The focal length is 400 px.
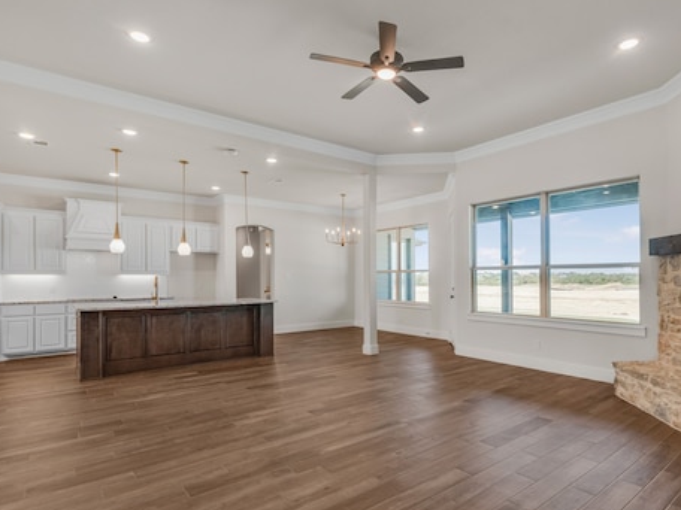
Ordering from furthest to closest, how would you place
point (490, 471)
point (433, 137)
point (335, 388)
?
point (433, 137)
point (335, 388)
point (490, 471)

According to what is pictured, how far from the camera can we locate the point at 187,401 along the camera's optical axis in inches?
165

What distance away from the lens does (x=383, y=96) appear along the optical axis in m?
4.44

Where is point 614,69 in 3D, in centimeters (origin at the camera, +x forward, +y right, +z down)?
(387, 266, -179)

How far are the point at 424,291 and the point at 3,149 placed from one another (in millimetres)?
7628

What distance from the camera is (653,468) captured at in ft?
8.23

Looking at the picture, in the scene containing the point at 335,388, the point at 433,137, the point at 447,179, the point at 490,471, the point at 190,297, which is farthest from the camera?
the point at 190,297

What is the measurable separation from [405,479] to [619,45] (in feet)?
13.0

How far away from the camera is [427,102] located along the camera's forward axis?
15.0 ft

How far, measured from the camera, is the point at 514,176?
570cm

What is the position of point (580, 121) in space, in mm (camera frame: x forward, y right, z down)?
(4965, 2995, -1652)

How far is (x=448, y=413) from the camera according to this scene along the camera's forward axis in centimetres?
364

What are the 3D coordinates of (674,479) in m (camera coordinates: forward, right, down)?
(2.37, 2.13, 1.44)

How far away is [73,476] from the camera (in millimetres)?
2626

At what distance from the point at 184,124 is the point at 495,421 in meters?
4.62

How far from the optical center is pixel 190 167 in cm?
688

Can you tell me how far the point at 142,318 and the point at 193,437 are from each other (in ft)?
10.1

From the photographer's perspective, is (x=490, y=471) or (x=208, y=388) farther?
(x=208, y=388)

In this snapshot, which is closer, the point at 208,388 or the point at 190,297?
the point at 208,388

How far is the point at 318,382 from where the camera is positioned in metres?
4.86

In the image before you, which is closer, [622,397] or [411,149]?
[622,397]

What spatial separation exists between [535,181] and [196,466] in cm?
518

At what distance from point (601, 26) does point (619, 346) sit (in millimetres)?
3402
